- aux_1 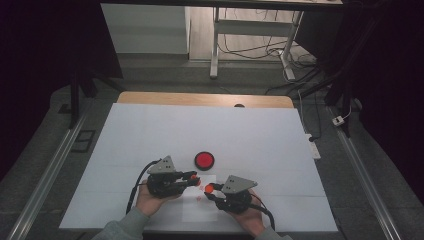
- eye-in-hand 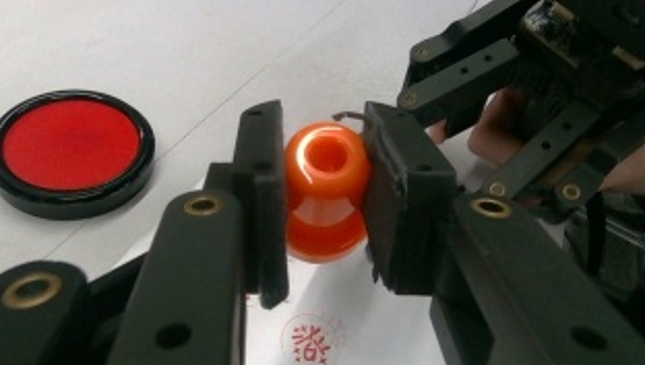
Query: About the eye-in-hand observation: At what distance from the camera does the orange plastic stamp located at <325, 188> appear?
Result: 10.4 centimeters
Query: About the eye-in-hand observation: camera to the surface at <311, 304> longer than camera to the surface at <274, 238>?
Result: Yes
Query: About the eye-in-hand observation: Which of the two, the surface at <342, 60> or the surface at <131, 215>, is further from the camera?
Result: The surface at <342, 60>
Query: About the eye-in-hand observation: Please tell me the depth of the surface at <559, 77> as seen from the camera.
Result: 16.7 centimeters
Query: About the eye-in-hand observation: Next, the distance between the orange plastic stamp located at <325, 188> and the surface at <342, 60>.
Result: 22.5 centimeters
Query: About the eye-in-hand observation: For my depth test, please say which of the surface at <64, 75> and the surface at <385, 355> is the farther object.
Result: The surface at <64, 75>
